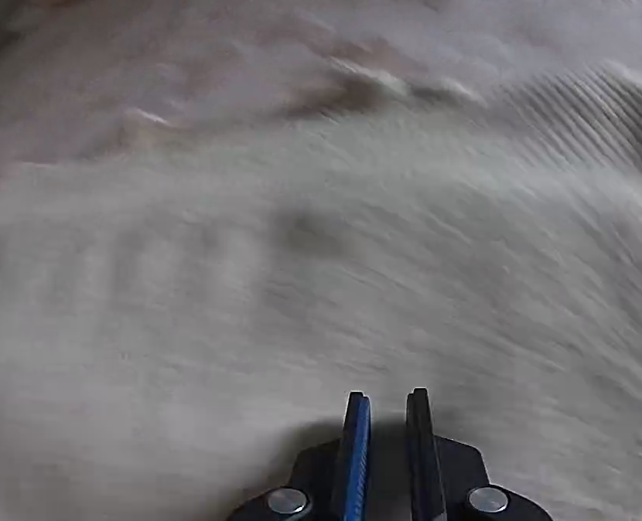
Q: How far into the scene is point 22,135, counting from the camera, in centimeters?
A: 47 cm.
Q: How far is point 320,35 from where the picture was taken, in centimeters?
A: 38 cm.
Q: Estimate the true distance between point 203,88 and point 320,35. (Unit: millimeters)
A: 108 mm.
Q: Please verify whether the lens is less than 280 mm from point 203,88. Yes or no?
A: No.
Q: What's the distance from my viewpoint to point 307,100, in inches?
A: 13 in.
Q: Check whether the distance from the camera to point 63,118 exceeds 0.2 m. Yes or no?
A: Yes.
